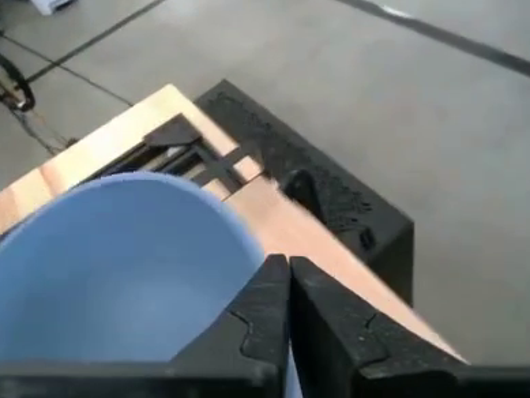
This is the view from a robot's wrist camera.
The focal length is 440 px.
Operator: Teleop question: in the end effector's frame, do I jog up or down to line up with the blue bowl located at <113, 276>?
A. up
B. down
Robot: B
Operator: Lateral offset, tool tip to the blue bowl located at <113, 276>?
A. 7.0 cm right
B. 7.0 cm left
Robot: B
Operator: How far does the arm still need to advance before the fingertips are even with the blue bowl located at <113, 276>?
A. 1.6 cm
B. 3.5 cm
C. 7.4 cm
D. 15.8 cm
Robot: C
